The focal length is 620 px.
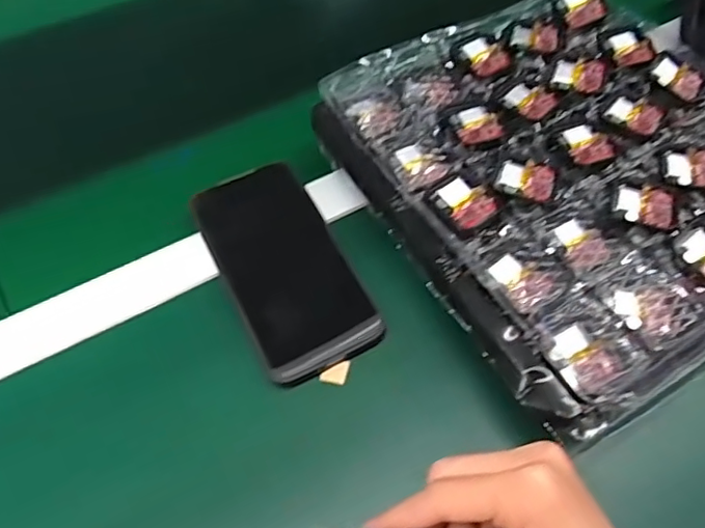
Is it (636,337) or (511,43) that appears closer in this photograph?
(636,337)

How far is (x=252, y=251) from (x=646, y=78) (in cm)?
31.0

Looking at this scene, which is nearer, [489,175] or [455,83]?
[489,175]

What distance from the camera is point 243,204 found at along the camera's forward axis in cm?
44.1

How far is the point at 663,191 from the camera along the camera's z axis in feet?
1.238

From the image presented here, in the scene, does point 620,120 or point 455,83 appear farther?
point 455,83

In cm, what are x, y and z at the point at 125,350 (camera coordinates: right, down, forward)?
(-14.5, 5.5, 41.7)

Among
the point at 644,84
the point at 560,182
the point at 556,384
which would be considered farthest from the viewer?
the point at 644,84

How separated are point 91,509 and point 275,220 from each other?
21.6 cm

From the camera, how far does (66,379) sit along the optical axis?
0.411 metres

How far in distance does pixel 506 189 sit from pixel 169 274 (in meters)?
0.229

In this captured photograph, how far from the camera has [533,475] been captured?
26.4cm

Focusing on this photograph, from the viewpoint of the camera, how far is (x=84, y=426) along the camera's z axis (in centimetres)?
41.1

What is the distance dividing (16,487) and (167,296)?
0.469 feet

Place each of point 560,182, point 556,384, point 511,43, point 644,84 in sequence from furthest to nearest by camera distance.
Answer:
point 511,43 > point 644,84 > point 560,182 > point 556,384

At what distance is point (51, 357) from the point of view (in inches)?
16.11

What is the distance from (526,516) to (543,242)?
172 mm

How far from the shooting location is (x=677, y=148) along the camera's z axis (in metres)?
0.401

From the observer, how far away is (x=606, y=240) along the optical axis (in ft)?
1.232

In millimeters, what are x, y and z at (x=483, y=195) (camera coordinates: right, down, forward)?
(84, -44, 385)

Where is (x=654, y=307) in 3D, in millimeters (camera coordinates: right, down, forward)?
(178, 25, 345)

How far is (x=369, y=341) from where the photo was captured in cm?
38.8

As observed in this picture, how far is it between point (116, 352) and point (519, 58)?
35.5 cm
